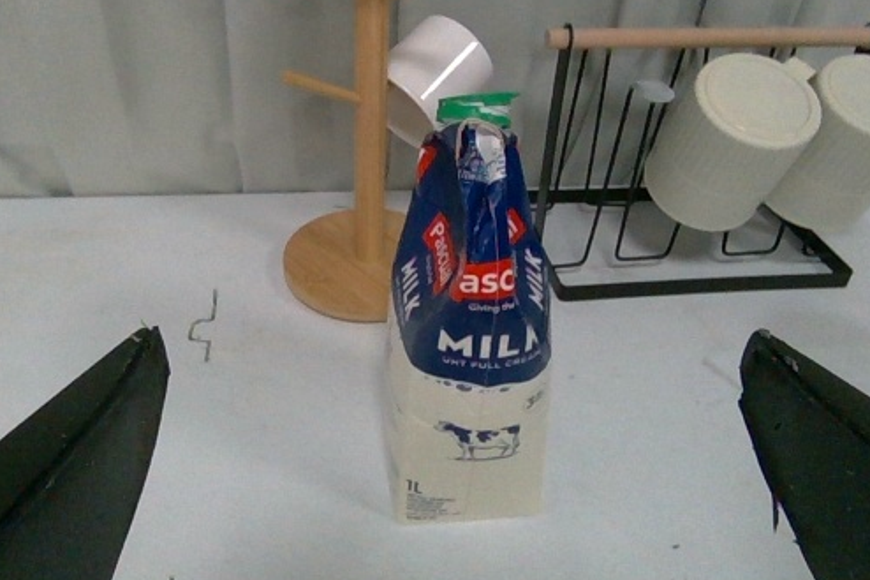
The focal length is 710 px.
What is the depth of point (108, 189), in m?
0.598
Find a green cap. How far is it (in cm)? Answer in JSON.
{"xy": [469, 106], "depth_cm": 28.0}
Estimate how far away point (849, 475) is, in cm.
7.9
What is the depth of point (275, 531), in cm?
34.6
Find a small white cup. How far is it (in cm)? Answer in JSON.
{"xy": [726, 141], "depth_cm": 41.1}
